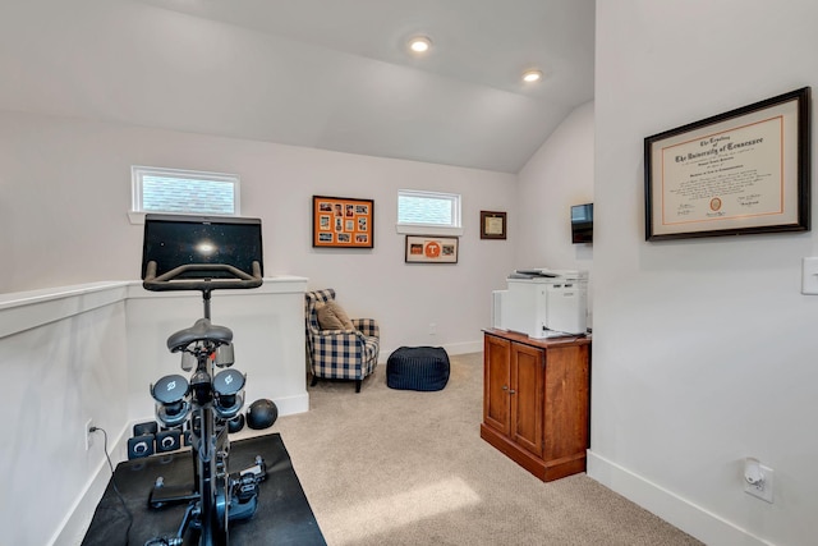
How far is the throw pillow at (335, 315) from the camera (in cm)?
366.4
